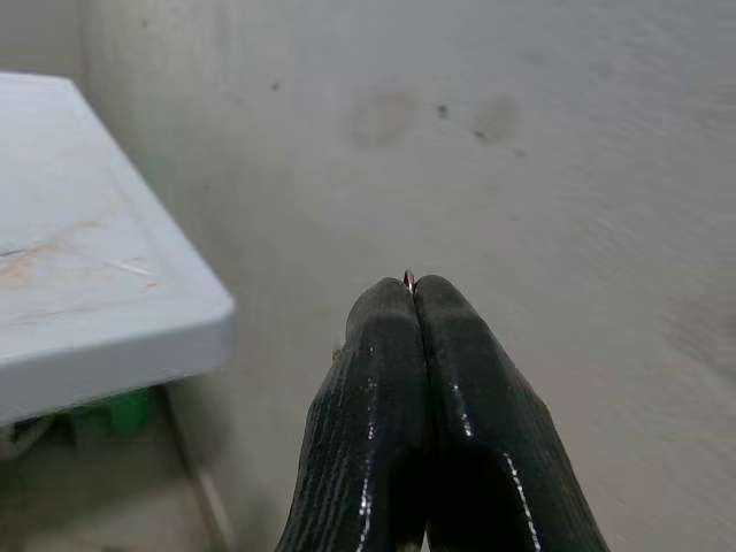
In this image, the depth of point 122,283 is roughly 0.328 m.
From the camera's viewpoint, the farther of point 620,389 and point 31,508 is point 31,508.
When point 557,306 and point 361,350 are compared by camera distance, the farther is point 557,306.
Measured point to point, point 122,283 and point 214,526 are 0.707 m apart.
The camera sees point 129,73 at a depth of 0.977 m.
From the lens, point 214,526 is about 0.854 m away.
The segment joining point 557,306 and point 31,508 has a length of 1.039 m.
